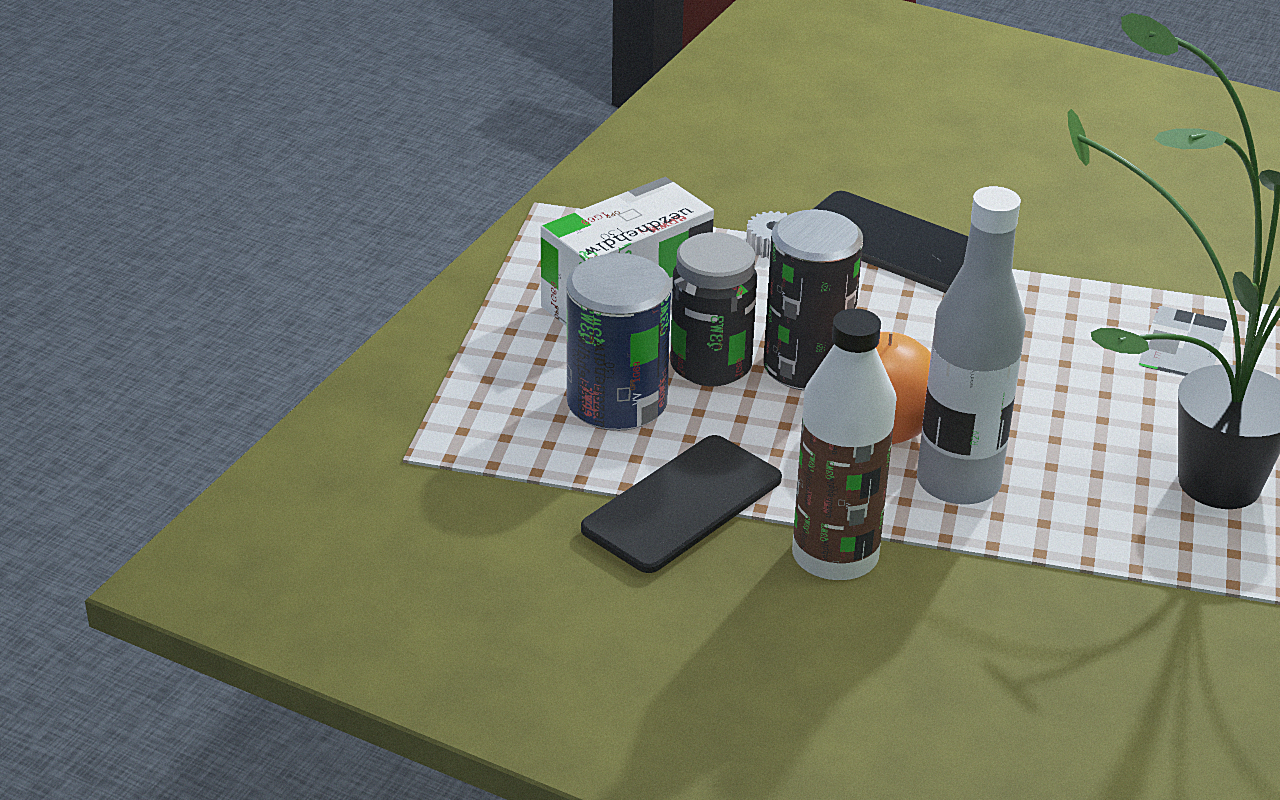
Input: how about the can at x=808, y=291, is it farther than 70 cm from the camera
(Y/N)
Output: Y
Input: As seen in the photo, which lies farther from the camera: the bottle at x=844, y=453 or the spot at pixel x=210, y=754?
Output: Looks like the spot at pixel x=210, y=754.
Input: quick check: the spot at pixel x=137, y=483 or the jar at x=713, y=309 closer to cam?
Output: The jar at x=713, y=309 is closer.
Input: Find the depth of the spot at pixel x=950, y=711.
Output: Looks like 137 cm.
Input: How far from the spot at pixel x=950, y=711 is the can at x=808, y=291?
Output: I get 35 cm.
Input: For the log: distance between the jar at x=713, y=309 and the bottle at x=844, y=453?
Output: Roughly 22 cm.
